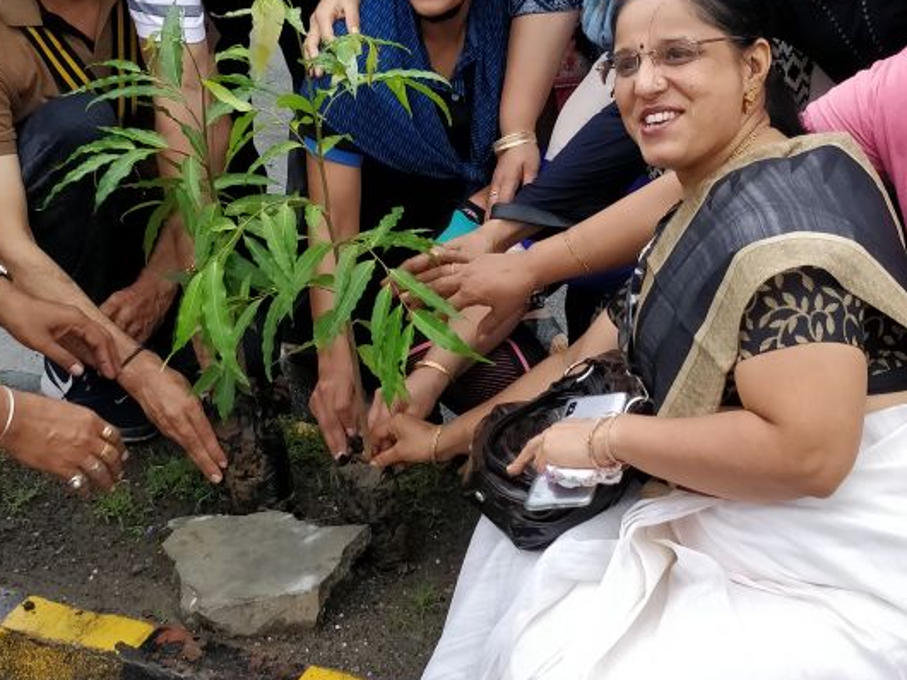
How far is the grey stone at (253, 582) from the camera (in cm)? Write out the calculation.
Opposite edges: (162, 552), (369, 539)
Actual span ≈ 39.0 cm
Apparent span = √((369 − 162)² + (552 − 539)²) = 207 px
Focal length ≈ 1450 px
Distance from the camera = focal length × actual span ÷ apparent span = 1450 × 39.0 ÷ 207 = 273.2 cm
